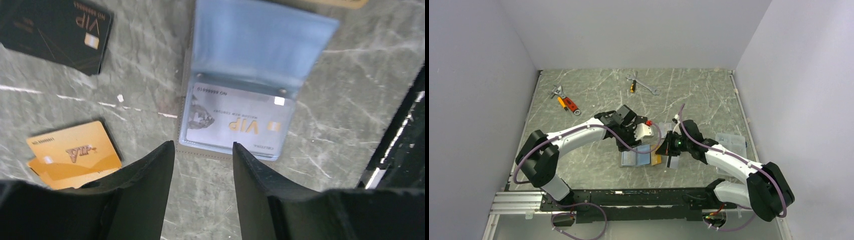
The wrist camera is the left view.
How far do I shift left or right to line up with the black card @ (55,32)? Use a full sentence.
The left-right offset of the black card @ (55,32) with respect to the end effector is 0.124 meters left.

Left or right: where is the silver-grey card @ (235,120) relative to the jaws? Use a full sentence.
Measured against the claw, the silver-grey card @ (235,120) lies right.

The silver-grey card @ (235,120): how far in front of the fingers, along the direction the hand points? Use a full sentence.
The approach-axis offset between the TCP and the silver-grey card @ (235,120) is 0.040 meters.

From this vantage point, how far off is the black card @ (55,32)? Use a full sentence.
Measured from the camera, the black card @ (55,32) is 0.177 meters away.

